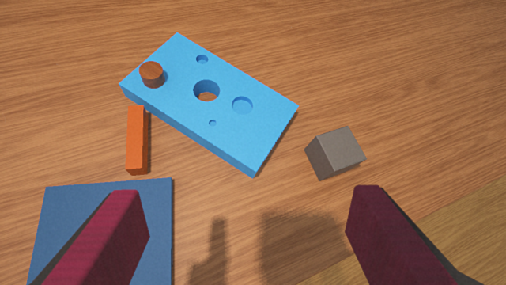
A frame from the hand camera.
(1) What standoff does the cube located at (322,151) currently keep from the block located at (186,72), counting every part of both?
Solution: approximately 3.1cm
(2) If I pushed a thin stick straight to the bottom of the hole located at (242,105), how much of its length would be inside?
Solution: approximately 0.7cm
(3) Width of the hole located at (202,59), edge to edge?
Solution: approximately 1.4cm
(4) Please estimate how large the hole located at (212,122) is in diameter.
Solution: approximately 0.8cm
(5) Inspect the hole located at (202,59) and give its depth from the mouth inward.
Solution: approximately 0.9cm
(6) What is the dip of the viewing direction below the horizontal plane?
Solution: approximately 65 degrees
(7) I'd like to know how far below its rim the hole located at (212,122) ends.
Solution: approximately 0.4cm
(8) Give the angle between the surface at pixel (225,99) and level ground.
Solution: approximately 0 degrees
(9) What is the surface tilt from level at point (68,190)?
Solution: approximately 0 degrees
